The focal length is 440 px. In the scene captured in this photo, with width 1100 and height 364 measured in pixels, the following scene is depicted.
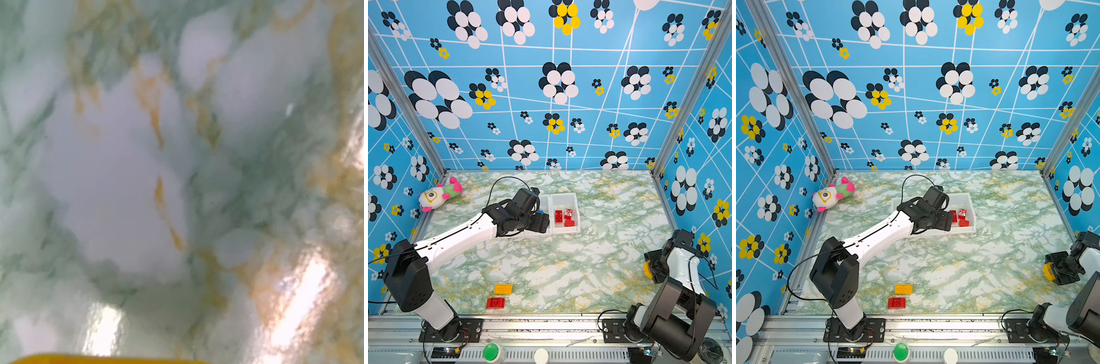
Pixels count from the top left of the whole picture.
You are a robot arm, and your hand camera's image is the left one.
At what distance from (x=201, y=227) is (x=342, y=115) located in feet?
0.126

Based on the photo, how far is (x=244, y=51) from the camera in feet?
0.310

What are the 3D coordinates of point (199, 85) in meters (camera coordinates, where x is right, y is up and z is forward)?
(0.003, 0.019, 0.097)

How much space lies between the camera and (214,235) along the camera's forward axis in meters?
0.111

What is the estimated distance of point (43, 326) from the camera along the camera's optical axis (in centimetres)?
12.6

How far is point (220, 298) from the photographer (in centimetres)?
11.8

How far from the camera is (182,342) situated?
12.4cm

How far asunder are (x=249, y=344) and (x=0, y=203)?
0.075 meters

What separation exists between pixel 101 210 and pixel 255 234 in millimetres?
38

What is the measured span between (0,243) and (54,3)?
62 millimetres

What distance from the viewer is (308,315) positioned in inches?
4.65

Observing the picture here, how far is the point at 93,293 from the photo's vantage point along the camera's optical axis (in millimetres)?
120

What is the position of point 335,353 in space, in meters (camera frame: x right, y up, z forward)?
(0.038, -0.042, 0.122)

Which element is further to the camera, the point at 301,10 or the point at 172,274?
the point at 172,274

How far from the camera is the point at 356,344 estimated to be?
0.120 metres

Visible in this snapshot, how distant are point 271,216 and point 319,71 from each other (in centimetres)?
3.2

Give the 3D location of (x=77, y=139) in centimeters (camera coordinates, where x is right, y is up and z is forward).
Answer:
(-2.5, 1.0, 10.3)

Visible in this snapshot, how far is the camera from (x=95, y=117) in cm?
10.1

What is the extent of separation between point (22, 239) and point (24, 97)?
0.122ft
